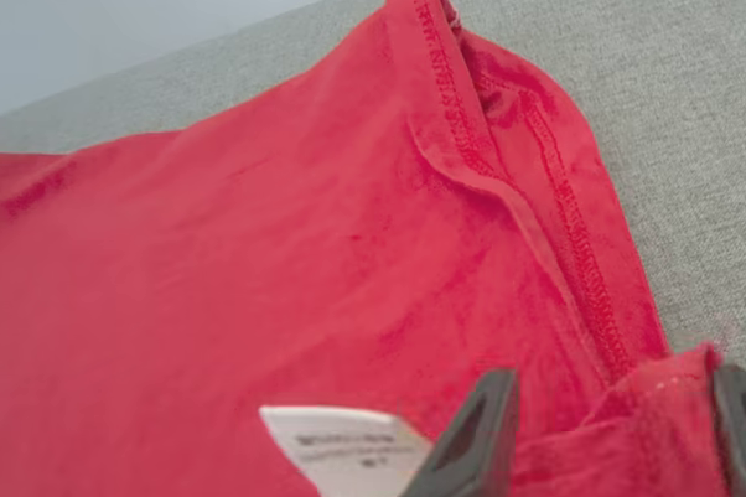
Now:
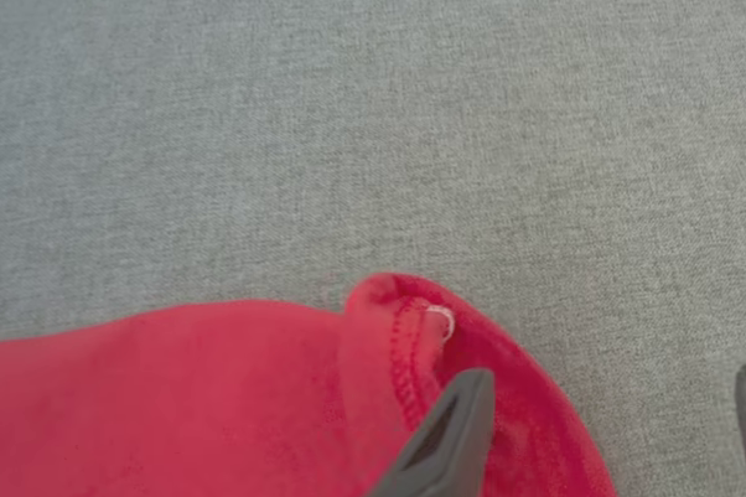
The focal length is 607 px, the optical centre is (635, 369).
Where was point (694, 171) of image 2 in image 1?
[719, 42]
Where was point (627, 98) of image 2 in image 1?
[658, 13]
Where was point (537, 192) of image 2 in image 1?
[589, 78]
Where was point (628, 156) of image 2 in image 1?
[662, 44]
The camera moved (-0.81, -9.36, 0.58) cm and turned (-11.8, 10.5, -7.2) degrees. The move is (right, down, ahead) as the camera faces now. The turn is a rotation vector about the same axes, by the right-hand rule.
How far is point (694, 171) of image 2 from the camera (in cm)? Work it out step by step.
Match in image 1: (719, 42)
Lens distortion: small
Corrected for the turn = (719, 42) rotated by (11.8, -10.5, 7.2) degrees = (665, -126)
Parallax in y = -126 - 171 = -297 px
Pixels from centre = -126 - 369 = -495 px
Depth = (focal length * move down - pixels from centre * move ahead) / parallax = (607 * (-9.36) - (-495) * 0.58) / (-297) = (-5681.52 - (-287.1)) / (-297) = -5394.42 / (-297) = 18.2 cm
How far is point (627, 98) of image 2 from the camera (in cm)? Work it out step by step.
Match in image 1: (658, 13)
Lens distortion: small
Corrected for the turn = (658, 13) rotated by (11.8, -10.5, 7.2) degrees = (602, -183)
Parallax in y = -183 - 98 = -281 px
Pixels from centre = -183 - 369 = -552 px
Depth = (focal length * move down - pixels from centre * move ahead) / parallax = (607 * (-9.36) - (-552) * 0.58) / (-281) = (-5681.52 - (-320.16)) / (-281) = -5361.36 / (-281) = 19.1 cm
